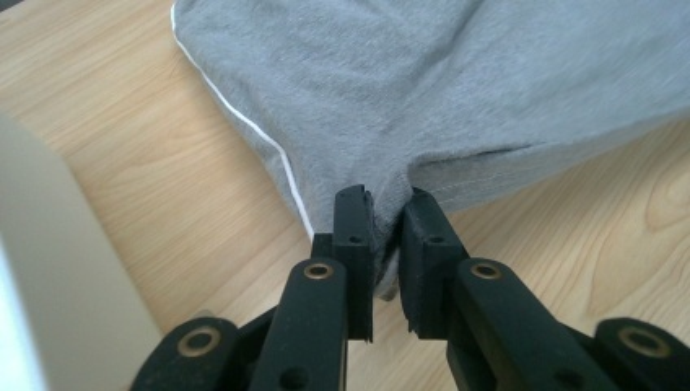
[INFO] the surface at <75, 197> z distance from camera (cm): 20
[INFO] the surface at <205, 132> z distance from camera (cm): 23
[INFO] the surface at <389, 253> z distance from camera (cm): 10
